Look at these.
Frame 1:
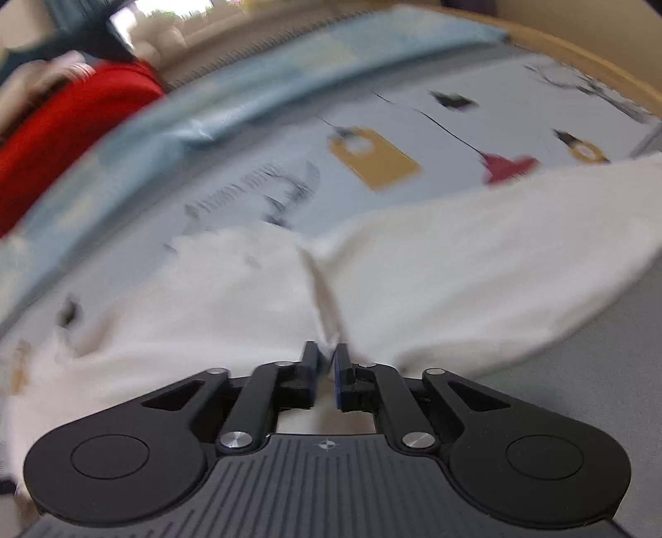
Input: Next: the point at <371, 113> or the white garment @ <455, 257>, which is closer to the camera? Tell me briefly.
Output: It looks like the white garment @ <455, 257> is nearer.
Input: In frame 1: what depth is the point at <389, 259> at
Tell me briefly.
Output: The point at <389, 259> sits about 22.7 cm away.
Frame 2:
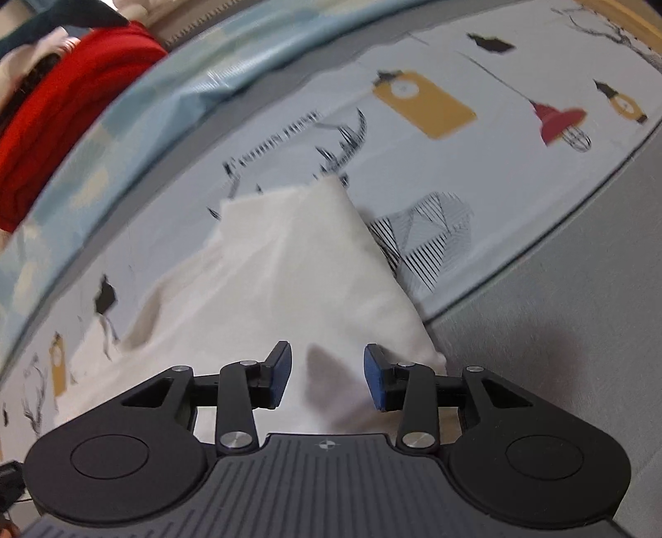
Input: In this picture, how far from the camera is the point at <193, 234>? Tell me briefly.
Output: The point at <193, 234> sits about 29.9 cm away.
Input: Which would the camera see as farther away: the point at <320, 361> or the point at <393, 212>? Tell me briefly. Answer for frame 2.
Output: The point at <393, 212> lies farther out.
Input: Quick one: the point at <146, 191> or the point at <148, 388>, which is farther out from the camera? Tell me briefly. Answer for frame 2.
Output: The point at <146, 191>, by depth.
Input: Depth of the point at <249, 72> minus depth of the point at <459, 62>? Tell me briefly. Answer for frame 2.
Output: 9.7 cm, approximately.
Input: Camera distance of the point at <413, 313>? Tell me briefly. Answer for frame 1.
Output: The depth is 19.1 cm.
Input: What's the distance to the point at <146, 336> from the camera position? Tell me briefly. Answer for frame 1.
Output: About 21.1 cm.
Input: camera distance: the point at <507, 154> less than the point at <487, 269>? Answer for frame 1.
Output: No
